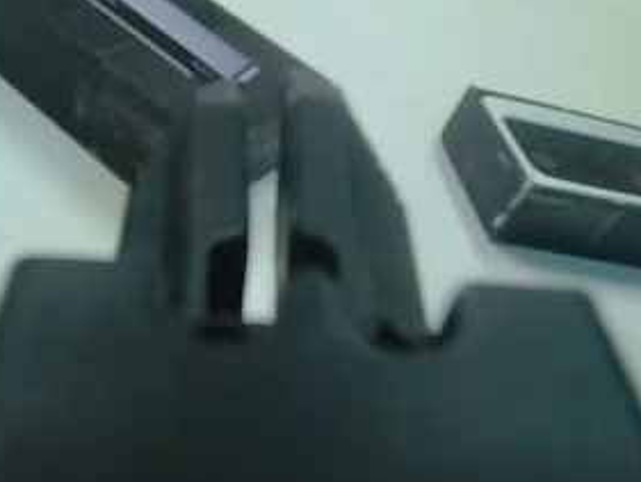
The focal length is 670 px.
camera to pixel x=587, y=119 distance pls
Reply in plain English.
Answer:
Pixel x=587, y=119 sits about 23.0 cm away.
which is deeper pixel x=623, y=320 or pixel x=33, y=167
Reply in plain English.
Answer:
It's pixel x=623, y=320.
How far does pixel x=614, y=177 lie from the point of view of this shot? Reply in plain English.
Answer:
Estimated at 22.0 cm.
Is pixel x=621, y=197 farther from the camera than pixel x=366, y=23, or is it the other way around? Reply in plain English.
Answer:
Pixel x=366, y=23, by depth.
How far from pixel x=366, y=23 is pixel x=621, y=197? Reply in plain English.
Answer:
Best guess: 12.7 cm.
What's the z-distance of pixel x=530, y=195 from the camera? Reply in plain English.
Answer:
19.5 cm.
